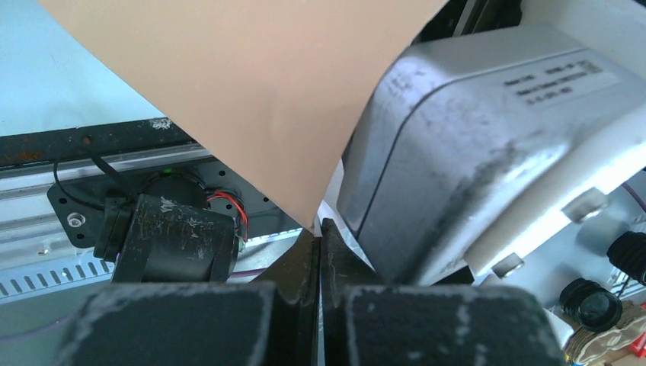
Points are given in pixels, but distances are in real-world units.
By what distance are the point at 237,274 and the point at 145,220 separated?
0.21m

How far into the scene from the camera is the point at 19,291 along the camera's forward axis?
32.7 cm

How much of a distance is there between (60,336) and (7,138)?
0.758ft

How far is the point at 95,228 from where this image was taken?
31.6 centimetres

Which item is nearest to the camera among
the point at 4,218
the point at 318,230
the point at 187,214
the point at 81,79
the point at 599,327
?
the point at 318,230

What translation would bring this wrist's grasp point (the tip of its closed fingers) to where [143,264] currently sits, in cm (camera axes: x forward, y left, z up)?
(4.8, 10.9, -3.1)

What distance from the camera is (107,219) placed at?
0.21 m

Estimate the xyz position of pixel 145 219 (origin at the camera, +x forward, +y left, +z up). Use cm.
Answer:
(20.6, 11.3, -2.2)

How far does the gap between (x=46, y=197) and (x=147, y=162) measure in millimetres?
93

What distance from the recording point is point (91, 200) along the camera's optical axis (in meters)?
0.31

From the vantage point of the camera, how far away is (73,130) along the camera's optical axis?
0.948 ft

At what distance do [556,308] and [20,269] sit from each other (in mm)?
961

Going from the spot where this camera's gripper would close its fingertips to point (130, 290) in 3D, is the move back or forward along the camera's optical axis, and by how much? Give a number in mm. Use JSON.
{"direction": "back", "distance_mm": 116}

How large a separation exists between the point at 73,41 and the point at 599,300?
0.97m

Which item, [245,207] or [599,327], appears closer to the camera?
[245,207]

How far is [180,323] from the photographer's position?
31mm

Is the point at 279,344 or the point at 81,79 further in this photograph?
the point at 81,79

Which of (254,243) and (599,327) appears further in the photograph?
(599,327)

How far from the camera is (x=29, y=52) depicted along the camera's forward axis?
0.25 meters

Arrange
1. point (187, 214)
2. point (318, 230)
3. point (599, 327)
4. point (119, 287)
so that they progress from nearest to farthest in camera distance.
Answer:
1. point (119, 287)
2. point (318, 230)
3. point (187, 214)
4. point (599, 327)

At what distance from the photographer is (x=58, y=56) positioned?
256mm

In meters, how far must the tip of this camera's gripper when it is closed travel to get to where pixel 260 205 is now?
0.23

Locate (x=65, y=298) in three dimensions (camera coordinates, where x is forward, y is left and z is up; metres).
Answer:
(0.346, 0.277, -0.122)

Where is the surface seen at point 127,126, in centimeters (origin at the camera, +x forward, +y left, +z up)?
(30.3, 18.4, 5.4)

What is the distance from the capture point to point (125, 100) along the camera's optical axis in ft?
0.93

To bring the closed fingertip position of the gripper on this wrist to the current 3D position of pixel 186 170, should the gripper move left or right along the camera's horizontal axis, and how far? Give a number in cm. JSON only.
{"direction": "left", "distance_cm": 13.4}

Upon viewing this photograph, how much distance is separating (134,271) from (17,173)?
0.19 metres
